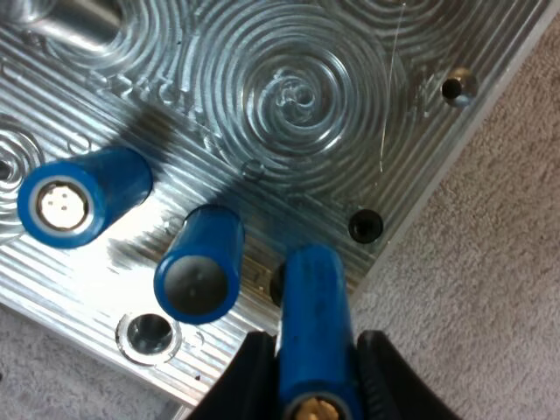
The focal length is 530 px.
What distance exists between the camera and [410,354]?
0.227 meters

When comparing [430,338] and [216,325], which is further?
[430,338]

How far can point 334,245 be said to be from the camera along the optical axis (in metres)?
0.158

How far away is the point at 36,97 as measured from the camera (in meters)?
0.143

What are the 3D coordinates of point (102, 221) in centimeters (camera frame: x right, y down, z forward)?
(-3.8, 0.1, 11.1)

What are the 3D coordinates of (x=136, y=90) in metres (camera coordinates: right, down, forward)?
(-0.040, -0.034, 0.144)

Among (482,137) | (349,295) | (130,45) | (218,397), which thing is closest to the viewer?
(218,397)

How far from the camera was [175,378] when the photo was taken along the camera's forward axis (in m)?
0.162

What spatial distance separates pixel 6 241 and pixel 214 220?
2.41 inches

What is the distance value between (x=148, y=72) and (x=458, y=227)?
13.6 cm

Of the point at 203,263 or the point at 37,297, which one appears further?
the point at 37,297

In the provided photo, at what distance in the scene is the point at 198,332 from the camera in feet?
0.522

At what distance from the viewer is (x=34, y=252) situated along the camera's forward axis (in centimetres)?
15.2

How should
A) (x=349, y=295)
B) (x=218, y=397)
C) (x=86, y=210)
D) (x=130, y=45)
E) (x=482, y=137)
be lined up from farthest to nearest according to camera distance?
(x=482, y=137)
(x=349, y=295)
(x=130, y=45)
(x=86, y=210)
(x=218, y=397)

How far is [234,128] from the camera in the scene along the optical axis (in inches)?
5.84

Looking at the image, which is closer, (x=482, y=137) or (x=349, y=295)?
(x=349, y=295)

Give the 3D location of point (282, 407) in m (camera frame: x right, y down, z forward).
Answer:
(-0.001, 0.033, 0.093)

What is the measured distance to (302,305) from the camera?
0.117m

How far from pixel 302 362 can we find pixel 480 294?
0.478 feet

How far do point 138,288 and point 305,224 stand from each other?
0.052 metres

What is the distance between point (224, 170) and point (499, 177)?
0.119 metres

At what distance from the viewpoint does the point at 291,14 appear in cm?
14.2

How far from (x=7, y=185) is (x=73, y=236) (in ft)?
0.178
